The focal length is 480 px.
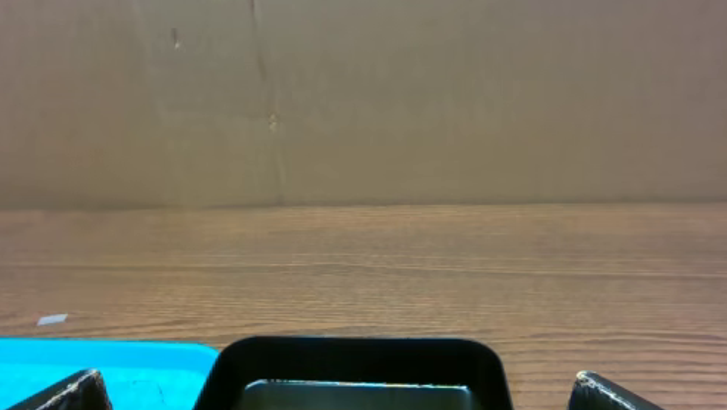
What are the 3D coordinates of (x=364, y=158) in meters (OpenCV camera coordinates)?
(0.001, -0.059, 0.617)

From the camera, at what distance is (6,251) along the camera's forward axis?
0.569 meters

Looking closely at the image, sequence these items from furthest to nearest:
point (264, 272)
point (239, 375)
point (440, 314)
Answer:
point (264, 272)
point (440, 314)
point (239, 375)

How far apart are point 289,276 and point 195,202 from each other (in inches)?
10.01

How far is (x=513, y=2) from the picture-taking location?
0.525 meters

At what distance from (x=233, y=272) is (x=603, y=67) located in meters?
0.464

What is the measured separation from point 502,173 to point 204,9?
408 millimetres

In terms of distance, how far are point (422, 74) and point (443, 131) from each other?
75 mm

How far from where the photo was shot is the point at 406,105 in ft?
1.912

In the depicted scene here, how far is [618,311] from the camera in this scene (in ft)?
1.350

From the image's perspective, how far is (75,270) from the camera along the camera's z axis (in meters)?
0.517

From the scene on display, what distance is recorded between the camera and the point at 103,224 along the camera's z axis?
629 millimetres

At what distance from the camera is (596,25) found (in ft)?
1.741

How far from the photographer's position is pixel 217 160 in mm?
633

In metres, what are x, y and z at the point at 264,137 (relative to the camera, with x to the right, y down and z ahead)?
(-0.128, -0.086, 0.614)

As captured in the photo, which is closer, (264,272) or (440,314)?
(440,314)

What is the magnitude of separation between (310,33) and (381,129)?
0.140 metres

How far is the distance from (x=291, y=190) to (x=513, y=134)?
292 millimetres

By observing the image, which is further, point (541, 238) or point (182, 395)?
point (541, 238)

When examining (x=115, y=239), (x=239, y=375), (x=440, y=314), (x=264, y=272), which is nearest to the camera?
(x=239, y=375)

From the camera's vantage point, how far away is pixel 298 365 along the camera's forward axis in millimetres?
336

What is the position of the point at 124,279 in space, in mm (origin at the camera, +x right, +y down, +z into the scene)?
(-257, 80, 496)
